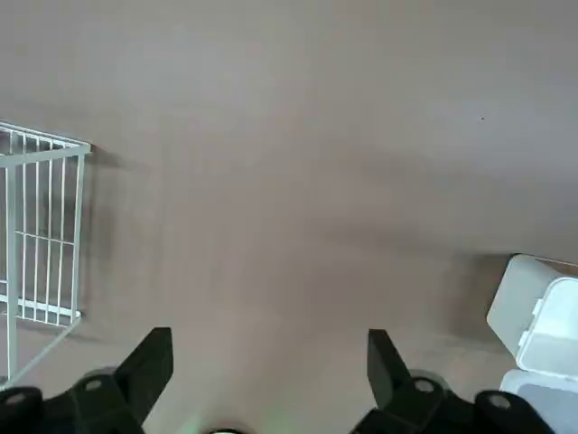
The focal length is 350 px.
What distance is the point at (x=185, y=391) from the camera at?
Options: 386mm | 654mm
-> 654mm
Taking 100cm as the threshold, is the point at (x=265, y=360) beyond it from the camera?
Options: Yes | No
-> No
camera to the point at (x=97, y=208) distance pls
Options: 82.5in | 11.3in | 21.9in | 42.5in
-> 21.9in
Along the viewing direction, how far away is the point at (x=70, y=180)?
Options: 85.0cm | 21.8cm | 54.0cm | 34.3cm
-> 54.0cm
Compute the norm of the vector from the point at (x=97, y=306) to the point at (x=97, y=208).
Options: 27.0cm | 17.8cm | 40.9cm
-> 17.8cm
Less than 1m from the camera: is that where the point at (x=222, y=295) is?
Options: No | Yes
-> Yes
